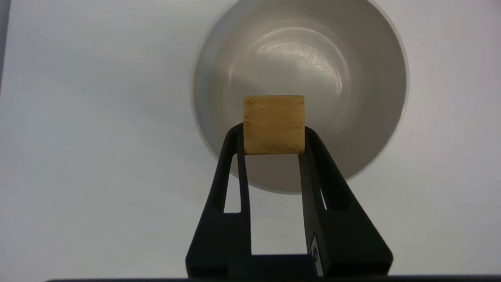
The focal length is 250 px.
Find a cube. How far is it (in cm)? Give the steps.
Pixel: (274, 124)
Endpoints: (243, 125), (305, 124)
Span in pixels = sqrt((305 - 243)**2 + (125 - 124)**2) = 62 px
Physical span ~ 2.7 cm
Distance from the camera = focal length * physical span / span in pixels = 250 * 2.7 / 62 = 10.9 cm
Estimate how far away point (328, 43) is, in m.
0.169
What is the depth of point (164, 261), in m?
0.247
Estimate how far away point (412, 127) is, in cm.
19.3
